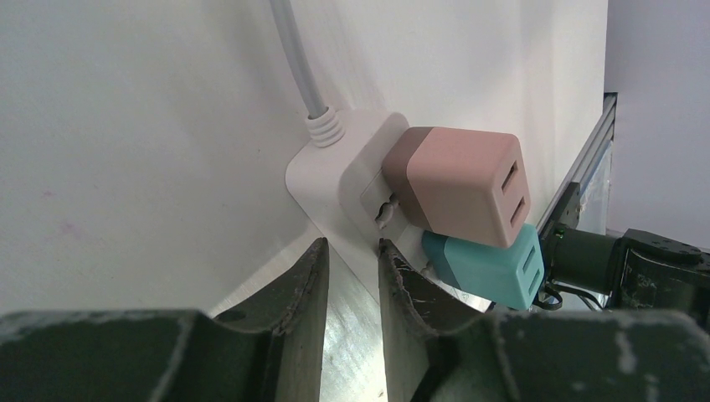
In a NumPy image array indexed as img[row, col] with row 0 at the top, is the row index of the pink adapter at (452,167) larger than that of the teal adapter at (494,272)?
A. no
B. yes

A

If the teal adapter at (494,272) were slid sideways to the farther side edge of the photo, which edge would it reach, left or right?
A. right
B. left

B

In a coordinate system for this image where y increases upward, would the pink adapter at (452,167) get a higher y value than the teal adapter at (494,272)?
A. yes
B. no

A

